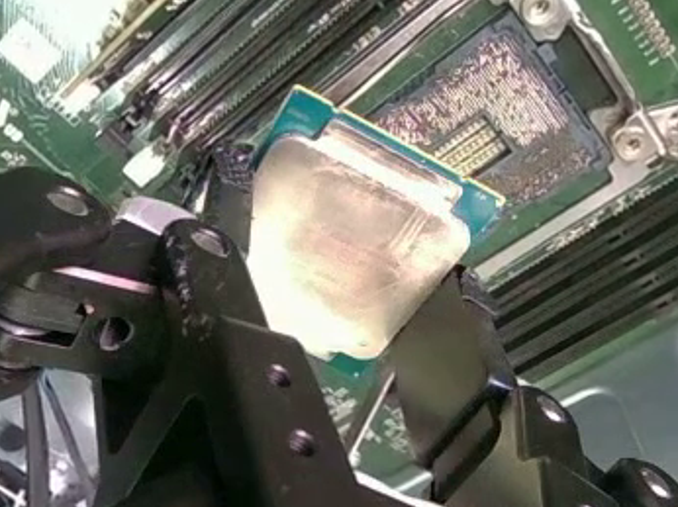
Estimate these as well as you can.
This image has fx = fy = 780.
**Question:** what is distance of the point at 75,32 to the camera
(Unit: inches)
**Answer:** Approximately 7.6 inches.

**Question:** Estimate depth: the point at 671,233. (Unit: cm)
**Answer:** Approximately 22.6 centimetres.

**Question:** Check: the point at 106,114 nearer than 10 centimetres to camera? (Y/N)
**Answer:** N.

